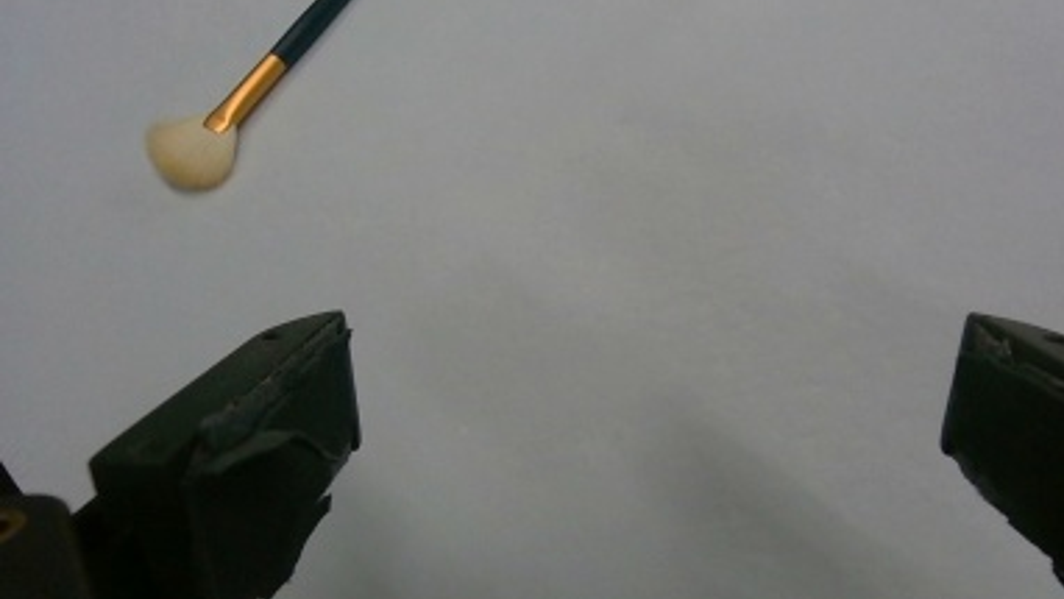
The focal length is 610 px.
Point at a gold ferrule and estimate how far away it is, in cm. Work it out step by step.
Location: (243, 98)
Edges: (215, 130), (279, 60)
Span in pixels = √((279 − 215)² + (130 − 60)²) = 95 px
True span ≈ 3.4 cm
Depth = focal length × true span ÷ span in pixels = 610 × 3.4 ÷ 95 = 21.8 cm
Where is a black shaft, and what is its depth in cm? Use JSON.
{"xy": [313, 20], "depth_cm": 22.6}
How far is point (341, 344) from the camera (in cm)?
8.6
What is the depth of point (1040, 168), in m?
0.177
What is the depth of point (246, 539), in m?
0.064
